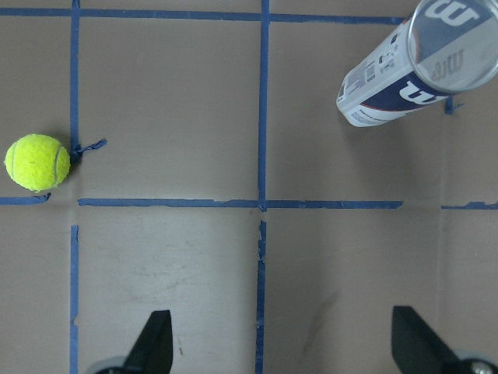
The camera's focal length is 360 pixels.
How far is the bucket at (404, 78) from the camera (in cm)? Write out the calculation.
Physical span ≈ 7.0 cm
Edges: (405, 21), (436, 102)
Span in the image = √((436 - 405)² + (102 - 21)²) = 87 px
Distance = focal length × physical span / span in the image = 360 × 7.0 / 87 = 29.0 cm
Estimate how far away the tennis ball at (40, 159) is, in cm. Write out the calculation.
Physical span ≈ 6.6 cm
Edges: (17, 183), (59, 141)
Span in the image = √((59 - 17)² + (183 - 141)²) = 59 px
Distance = focal length × physical span / span in the image = 360 × 6.6 / 59 = 40.3 cm
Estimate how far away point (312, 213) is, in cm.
47.1
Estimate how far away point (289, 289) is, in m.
0.473
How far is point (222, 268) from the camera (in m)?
0.469
